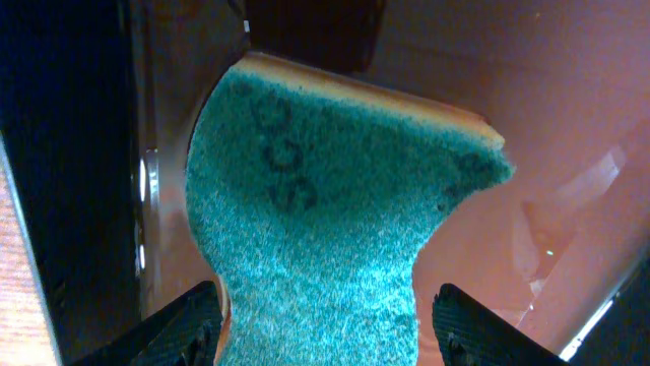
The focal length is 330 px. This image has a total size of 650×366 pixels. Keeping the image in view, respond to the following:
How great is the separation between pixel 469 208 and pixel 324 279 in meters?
0.060

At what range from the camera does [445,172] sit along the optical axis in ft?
0.239

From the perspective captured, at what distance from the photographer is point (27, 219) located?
0.060m

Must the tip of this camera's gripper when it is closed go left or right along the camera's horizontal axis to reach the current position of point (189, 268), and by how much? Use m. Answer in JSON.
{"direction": "left", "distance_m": 0.050}

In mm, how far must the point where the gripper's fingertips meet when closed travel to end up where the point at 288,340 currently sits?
17

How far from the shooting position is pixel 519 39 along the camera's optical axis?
8.9 centimetres

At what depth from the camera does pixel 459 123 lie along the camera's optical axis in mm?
71

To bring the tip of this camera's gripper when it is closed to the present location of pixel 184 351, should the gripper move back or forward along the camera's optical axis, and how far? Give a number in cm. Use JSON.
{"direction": "back", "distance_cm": 1.9}

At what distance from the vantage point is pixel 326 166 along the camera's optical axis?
7.0cm

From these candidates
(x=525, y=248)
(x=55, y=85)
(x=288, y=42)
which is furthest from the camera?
(x=525, y=248)

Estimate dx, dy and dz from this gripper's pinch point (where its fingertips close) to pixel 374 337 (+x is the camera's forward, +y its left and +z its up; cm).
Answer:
(0.5, -1.5, -1.3)

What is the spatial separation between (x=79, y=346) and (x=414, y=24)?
0.120m

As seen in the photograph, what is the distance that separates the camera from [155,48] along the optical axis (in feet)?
0.277

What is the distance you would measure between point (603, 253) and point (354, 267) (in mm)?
110

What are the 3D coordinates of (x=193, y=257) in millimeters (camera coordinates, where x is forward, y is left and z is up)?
(118, 48, -27)

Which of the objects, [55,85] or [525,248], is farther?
[525,248]

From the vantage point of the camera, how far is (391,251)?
85 mm

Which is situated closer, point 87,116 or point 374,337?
point 87,116

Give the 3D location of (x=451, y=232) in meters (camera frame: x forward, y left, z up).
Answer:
(0.119, -0.045, -0.017)

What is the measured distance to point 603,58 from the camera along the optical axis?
9.3 centimetres

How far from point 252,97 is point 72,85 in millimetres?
37

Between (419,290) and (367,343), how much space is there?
0.129 ft

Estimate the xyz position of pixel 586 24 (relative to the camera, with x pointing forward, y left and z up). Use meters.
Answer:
(0.088, -0.070, 0.043)

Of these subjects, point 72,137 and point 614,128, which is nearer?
point 72,137

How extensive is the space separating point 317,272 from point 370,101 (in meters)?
0.045

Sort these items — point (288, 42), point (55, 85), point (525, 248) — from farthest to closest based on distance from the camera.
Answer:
point (525, 248) > point (288, 42) > point (55, 85)

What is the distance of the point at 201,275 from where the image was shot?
121mm
